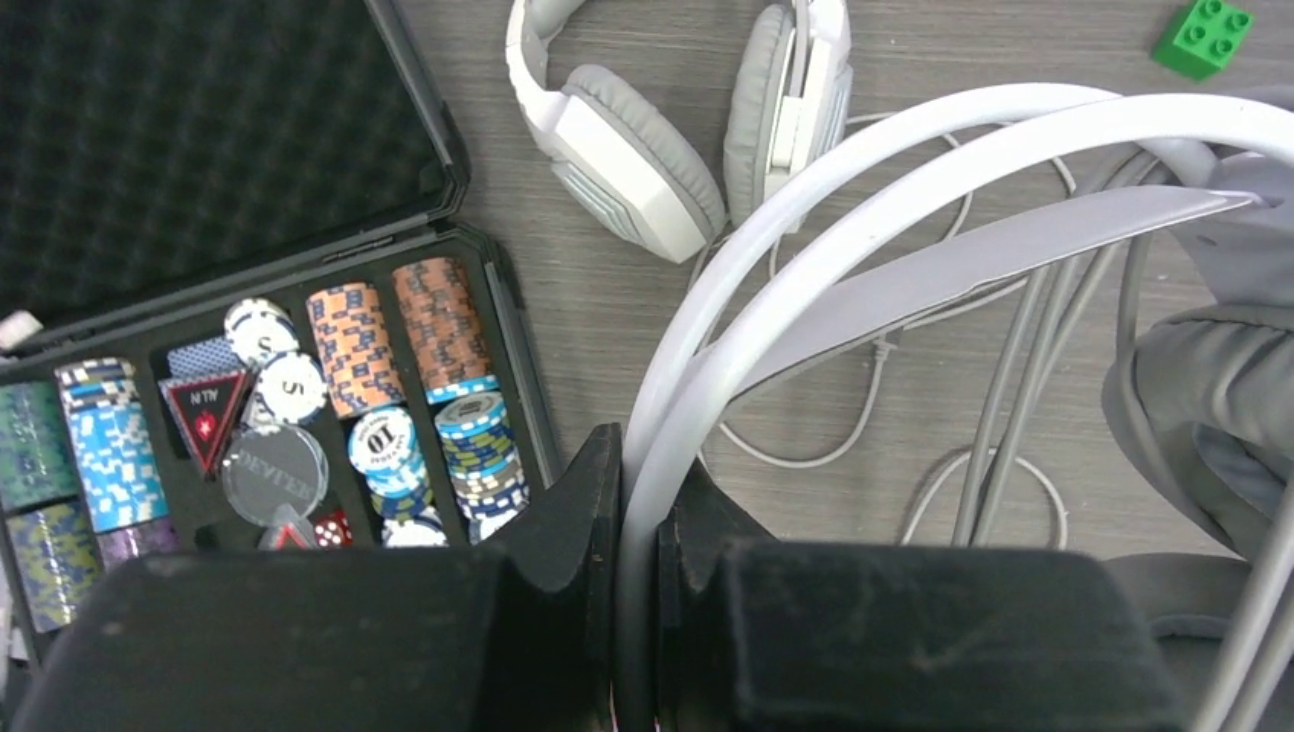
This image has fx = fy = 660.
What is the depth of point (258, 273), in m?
0.37
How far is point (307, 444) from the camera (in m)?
0.36
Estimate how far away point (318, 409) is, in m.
0.37
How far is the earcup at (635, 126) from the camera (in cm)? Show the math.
Real span: about 10.4 cm
Opposite edges: (579, 67), (725, 219)
Apparent span = sqrt((725 - 579)^2 + (219 - 67)^2) = 211 px
Depth = focal length * real span / apparent span = 660 * 10.4 / 211 = 32.5 cm
